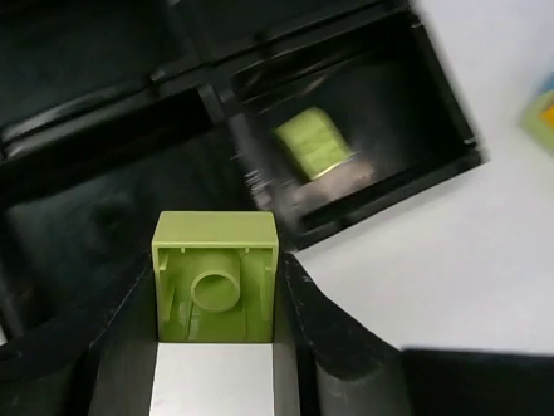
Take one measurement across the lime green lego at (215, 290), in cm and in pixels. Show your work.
True size ≈ 3.5 cm
Edges: (215, 213), (215, 342)
Apparent size = 342 − 213 = 129 px
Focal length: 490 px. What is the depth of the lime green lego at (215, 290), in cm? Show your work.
Distance from the camera = focal length × true size ÷ apparent size = 490 × 3.5 ÷ 129 = 13.3 cm
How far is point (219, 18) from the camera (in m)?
0.363
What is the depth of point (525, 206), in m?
0.398
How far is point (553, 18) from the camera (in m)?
0.413
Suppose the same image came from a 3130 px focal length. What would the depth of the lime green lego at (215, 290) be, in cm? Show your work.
Distance from the camera = focal length × true size ÷ apparent size = 3130 × 3.5 ÷ 129 = 84.9 cm
